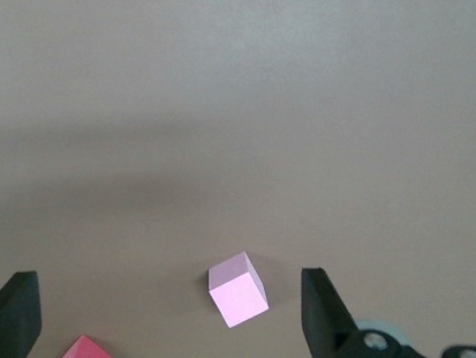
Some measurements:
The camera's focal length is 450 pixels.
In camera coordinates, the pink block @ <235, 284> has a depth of 58.6 cm.
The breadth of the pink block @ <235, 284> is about 6.6 cm.
